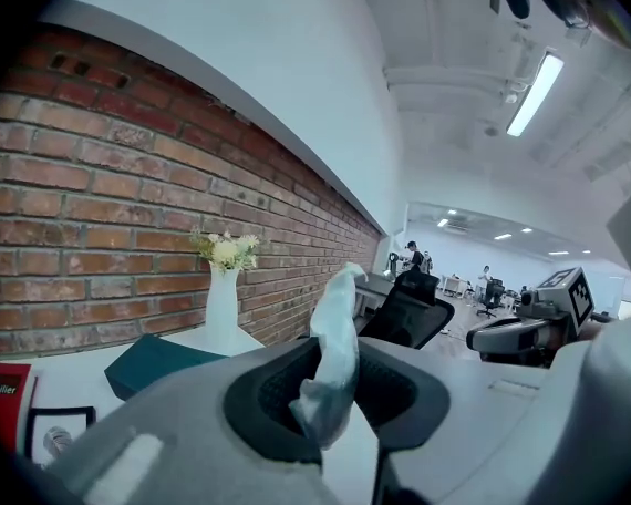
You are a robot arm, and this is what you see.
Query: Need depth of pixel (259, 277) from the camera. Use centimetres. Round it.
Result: 69 centimetres.
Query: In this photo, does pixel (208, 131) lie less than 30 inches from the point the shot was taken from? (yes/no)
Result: Yes.
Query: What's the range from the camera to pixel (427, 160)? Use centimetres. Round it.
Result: 231 centimetres.
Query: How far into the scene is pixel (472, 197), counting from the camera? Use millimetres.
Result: 1946 millimetres.
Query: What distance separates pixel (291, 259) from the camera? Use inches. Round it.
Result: 34 inches.
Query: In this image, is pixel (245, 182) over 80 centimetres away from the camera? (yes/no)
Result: No.
